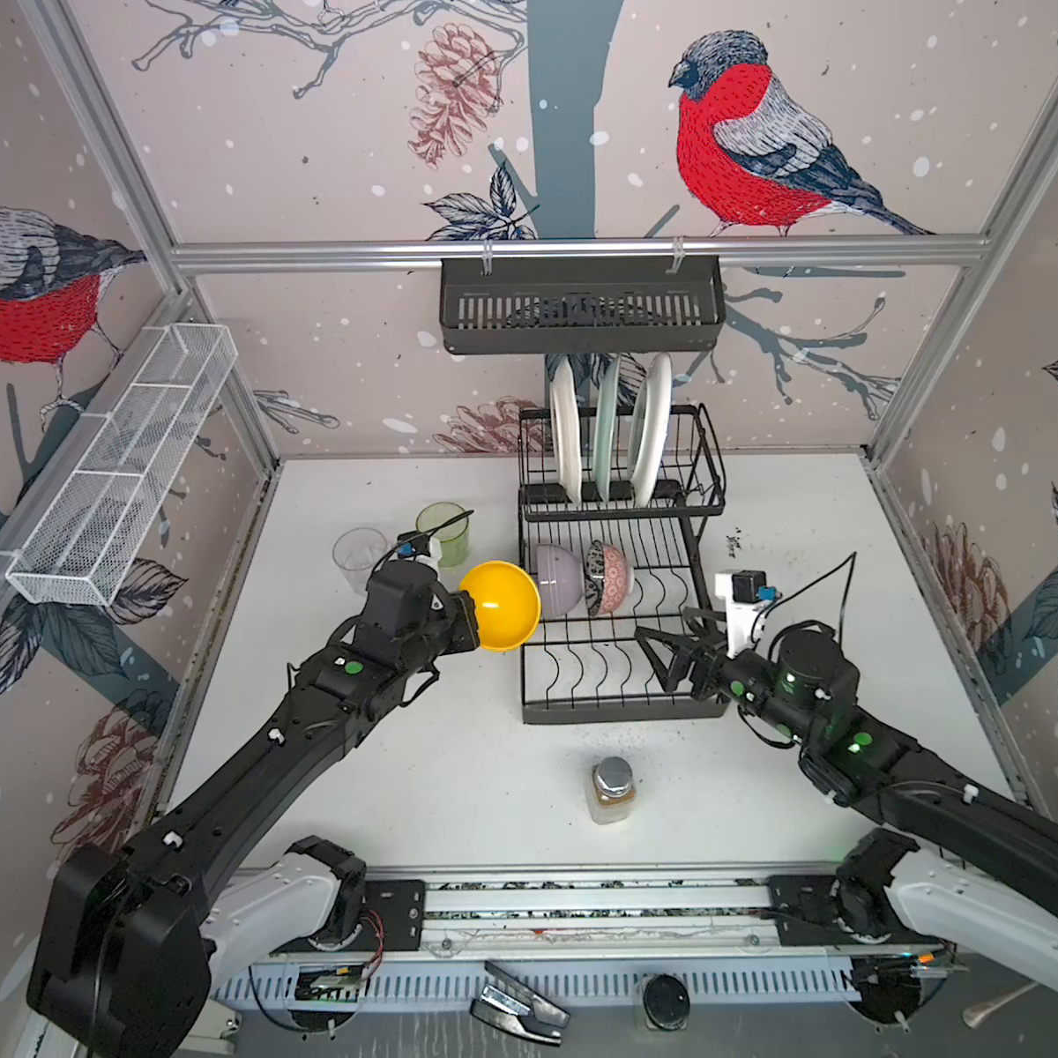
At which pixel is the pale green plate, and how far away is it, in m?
(607, 410), 0.777 m
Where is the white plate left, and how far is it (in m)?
(563, 413), 0.781 m
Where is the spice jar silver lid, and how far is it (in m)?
(613, 794), 0.734 m
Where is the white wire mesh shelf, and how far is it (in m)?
(155, 406), 0.869 m
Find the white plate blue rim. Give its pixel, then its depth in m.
(651, 436), 0.770 m
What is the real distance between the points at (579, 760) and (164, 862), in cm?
54.8
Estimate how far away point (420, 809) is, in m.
0.835
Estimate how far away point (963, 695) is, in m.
0.928
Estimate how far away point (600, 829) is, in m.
0.810
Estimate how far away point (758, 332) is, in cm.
108.6
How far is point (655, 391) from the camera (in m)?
0.778
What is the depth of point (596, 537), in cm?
108.7
